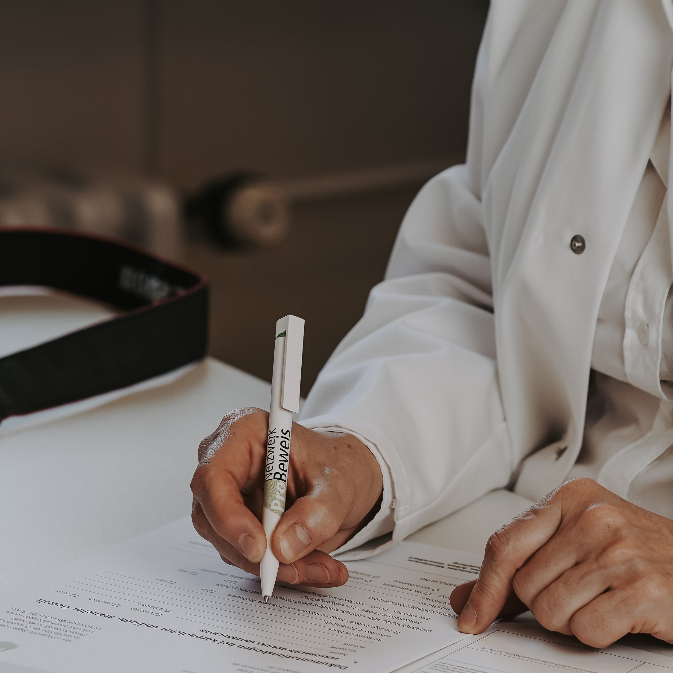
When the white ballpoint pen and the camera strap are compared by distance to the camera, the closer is the white ballpoint pen.
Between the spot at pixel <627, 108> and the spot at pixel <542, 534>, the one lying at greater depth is the spot at pixel <627, 108>.
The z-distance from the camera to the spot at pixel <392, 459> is 85 centimetres.
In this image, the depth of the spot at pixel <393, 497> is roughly 84 centimetres.
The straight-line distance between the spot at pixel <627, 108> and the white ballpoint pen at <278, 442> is 27 centimetres.
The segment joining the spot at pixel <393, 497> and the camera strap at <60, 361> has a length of 26 centimetres.
